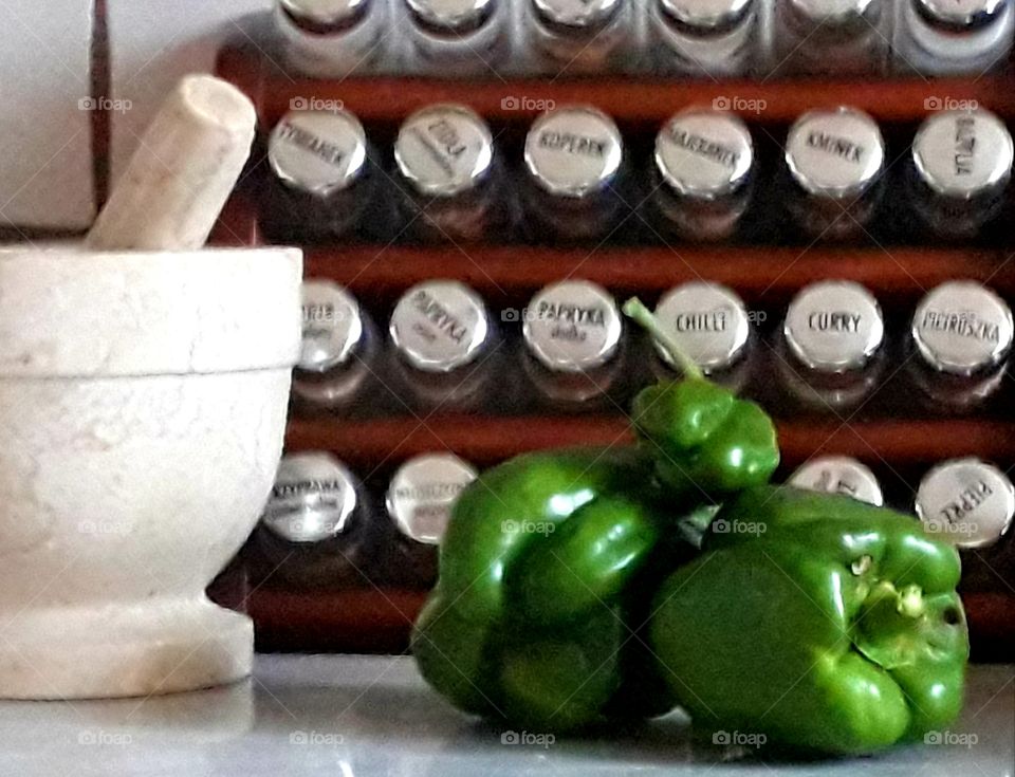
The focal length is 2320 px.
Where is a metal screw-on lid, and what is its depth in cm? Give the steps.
Position in the image: (440, 326)
Endpoints: (390, 333), (488, 318)
Size in pixels = √((488 - 390)² + (333 - 318)²) = 99 px
Physical size ≈ 3.7 cm
Depth = focal length · physical size / size in pixels = 2320 · 3.7 / 99 = 86.7 cm
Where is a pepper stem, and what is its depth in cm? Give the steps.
Position in the image: (662, 337)
Endpoints: (628, 300), (702, 380)
Size in pixels = √((702 - 628)² + (380 - 300)²) = 109 px
Physical size ≈ 3.7 cm
Depth = focal length · physical size / size in pixels = 2320 · 3.7 / 109 = 78.8 cm
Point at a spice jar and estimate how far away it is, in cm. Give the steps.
Position in the image: (448, 176)
Endpoints: (434, 106), (462, 241)
Size in pixels = √((462 - 434)² + (241 - 106)²) = 138 px
Physical size ≈ 5.2 cm
Depth = focal length · physical size / size in pixels = 2320 · 5.2 / 138 = 87.4 cm
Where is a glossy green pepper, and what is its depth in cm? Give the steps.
Position in the image: (815, 623)
Endpoints: (657, 604), (967, 642)
Size in pixels = √((967 - 657)² + (642 - 604)²) = 312 px
Physical size ≈ 9.9 cm
Depth = focal length · physical size / size in pixels = 2320 · 9.9 / 312 = 73.6 cm
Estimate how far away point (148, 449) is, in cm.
78.5
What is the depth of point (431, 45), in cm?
90.2
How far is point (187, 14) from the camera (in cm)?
94.6
